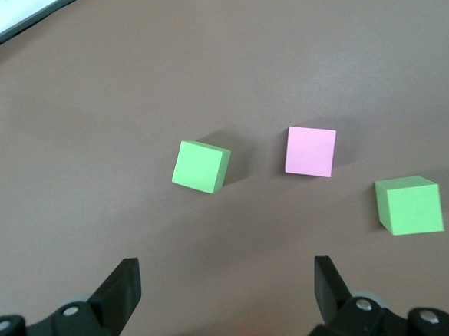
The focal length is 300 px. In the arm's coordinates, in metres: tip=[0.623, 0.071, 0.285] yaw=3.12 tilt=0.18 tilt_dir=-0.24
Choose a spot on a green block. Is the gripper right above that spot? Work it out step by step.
Green block: at (408, 201)
Going straight down, the gripper lands at: (271, 177)
Offset right in the picture ~ 0.175 m
Offset up in the picture ~ -0.018 m
Picture right, in the arm's axes = (cos(yaw), sin(yaw)) = (cos(3.12), sin(3.12)) = (-1.000, 0.022)
Picture up, in the arm's axes = (-sin(yaw), cos(yaw)) = (-0.022, -1.000)
Move = offset right * picture right + offset up * picture up = 0.175 * (-1.000, 0.022) + (-0.018) * (-0.022, -1.000) = (-0.175, 0.022) m
Goal = tip + move = (0.623, 0.071) + (-0.175, 0.022) = (0.448, 0.093) m
Length of the move = sqrt((-0.175)**2 + 0.022**2) = 0.176 m
Lined up (within 0.02 m)? 0.176 >= 0.02, so no
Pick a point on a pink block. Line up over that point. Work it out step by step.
Pink block: at (311, 146)
Going straight down, the gripper lands at: (271, 177)
Offset right in the picture ~ 0.056 m
Offset up in the picture ~ 0.051 m
Picture right, in the arm's axes = (cos(yaw), sin(yaw)) = (cos(3.12), sin(3.12)) = (-1.000, 0.022)
Picture up, in the arm's axes = (-sin(yaw), cos(yaw)) = (-0.022, -1.000)
Move = offset right * picture right + offset up * picture up = 0.056 * (-1.000, 0.022) + 0.051 * (-0.022, -1.000) = (-0.057, -0.050) m
Goal = tip + move = (0.623, 0.071) + (-0.057, -0.050) = (0.566, 0.021) m
Length of the move = sqrt((-0.057)**2 + (-0.050)**2) = 0.076 m
Already lined up (within 0.02 m)? 0.076 >= 0.02, so no
